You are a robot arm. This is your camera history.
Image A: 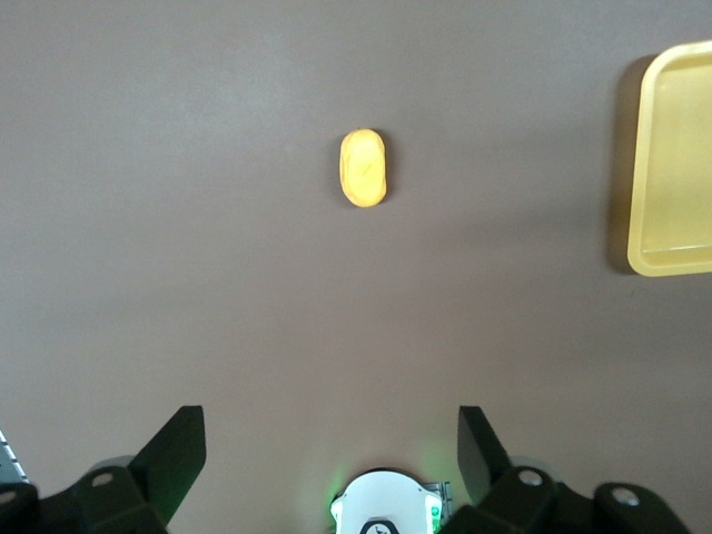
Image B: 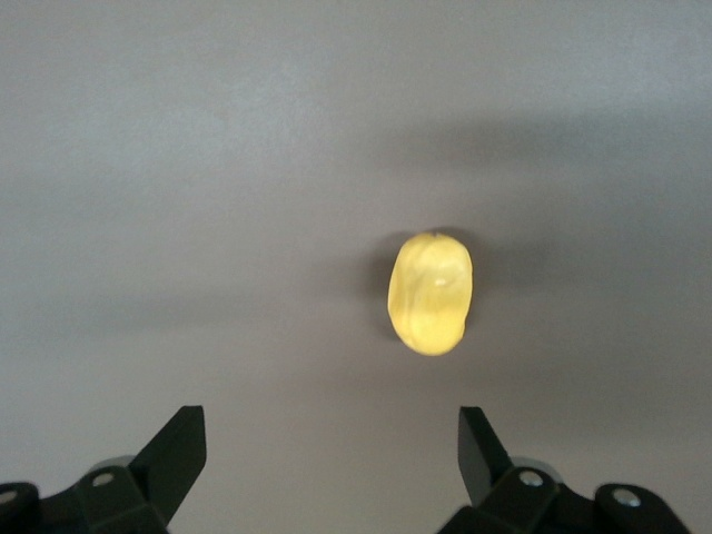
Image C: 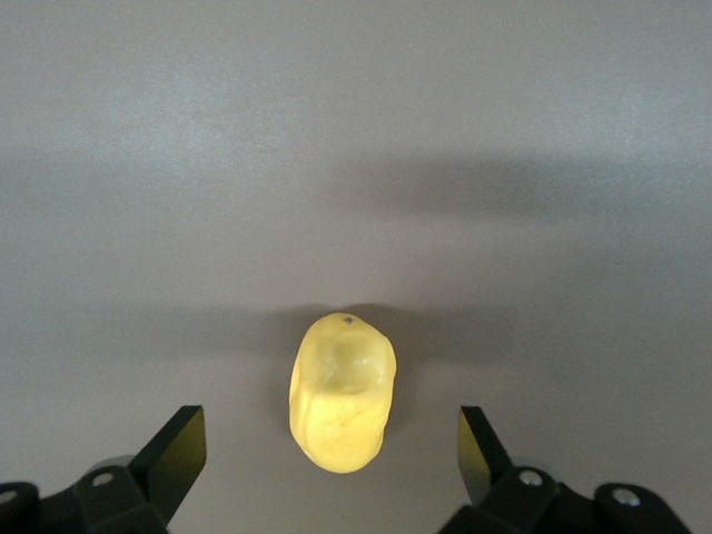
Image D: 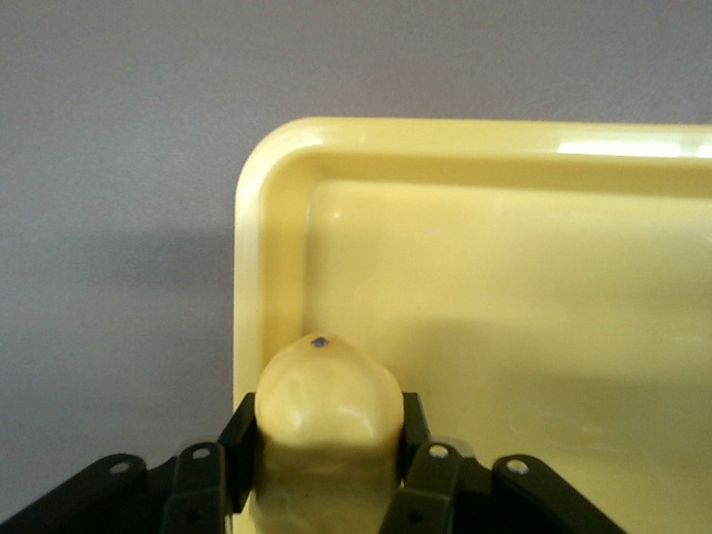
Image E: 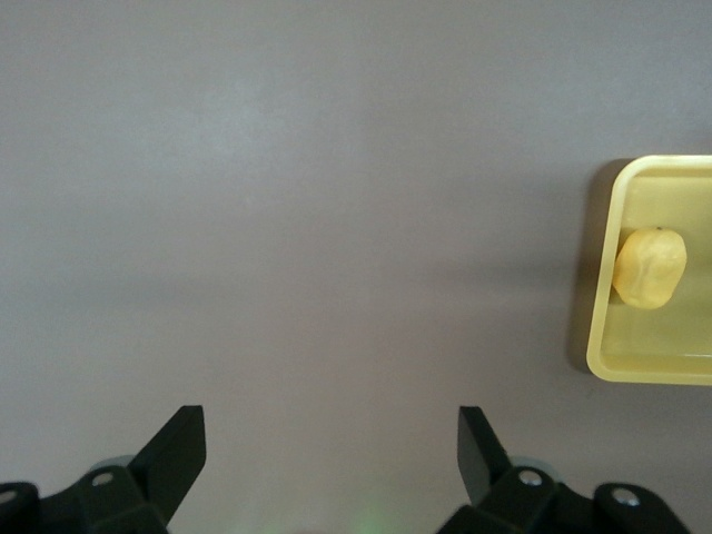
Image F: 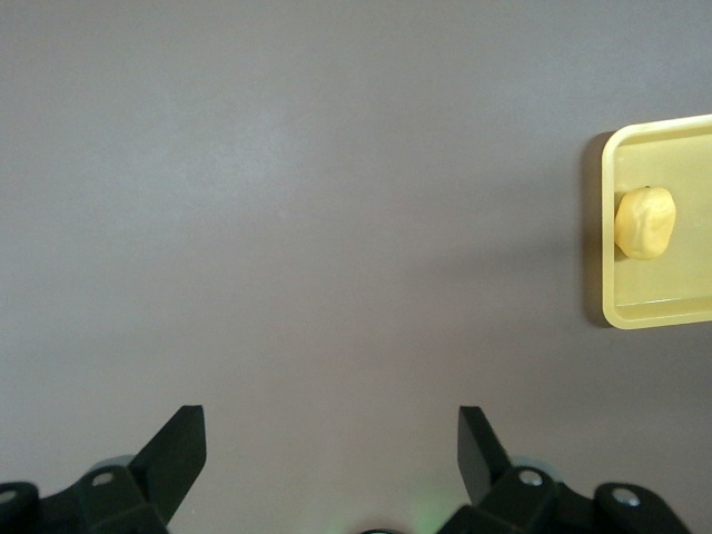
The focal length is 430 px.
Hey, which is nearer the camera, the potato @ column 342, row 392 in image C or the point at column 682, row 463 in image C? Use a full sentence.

Of the potato @ column 342, row 392 in image C and the point at column 682, row 463 in image C, the one in front from the camera's view is the potato @ column 342, row 392 in image C.

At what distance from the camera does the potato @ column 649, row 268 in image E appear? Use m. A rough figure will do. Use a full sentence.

The distance between the camera and the potato @ column 649, row 268 in image E comes out to 0.44 m.

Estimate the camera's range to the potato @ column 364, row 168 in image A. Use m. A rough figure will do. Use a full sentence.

The camera sees the potato @ column 364, row 168 in image A at a depth of 0.50 m.

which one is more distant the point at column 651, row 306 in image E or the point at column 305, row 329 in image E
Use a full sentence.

Of the point at column 651, row 306 in image E and the point at column 305, row 329 in image E, the more remote from the camera is the point at column 305, row 329 in image E.

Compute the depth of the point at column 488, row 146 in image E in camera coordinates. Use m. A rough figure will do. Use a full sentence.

The point at column 488, row 146 in image E has a depth from the camera of 0.48 m.

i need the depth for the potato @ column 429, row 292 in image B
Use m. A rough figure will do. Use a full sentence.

The distance from the camera to the potato @ column 429, row 292 in image B is 0.29 m.

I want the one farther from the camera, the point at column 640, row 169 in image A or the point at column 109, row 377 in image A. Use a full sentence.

In terms of distance to the camera, between the point at column 640, row 169 in image A and the point at column 109, row 377 in image A the larger belongs to the point at column 109, row 377 in image A.

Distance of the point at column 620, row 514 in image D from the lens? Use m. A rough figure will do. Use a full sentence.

The distance between the camera and the point at column 620, row 514 in image D comes out to 0.20 m.

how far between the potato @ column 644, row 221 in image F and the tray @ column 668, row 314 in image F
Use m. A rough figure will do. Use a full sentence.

Going straight from the potato @ column 644, row 221 in image F to the tray @ column 668, row 314 in image F covers 0.14 m.

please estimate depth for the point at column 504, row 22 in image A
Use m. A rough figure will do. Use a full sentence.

The depth of the point at column 504, row 22 in image A is 0.48 m.

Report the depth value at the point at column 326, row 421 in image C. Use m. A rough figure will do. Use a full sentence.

The z-distance from the camera to the point at column 326, row 421 in image C is 0.22 m.

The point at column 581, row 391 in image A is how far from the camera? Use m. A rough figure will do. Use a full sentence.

The distance between the camera and the point at column 581, row 391 in image A comes out to 0.62 m.

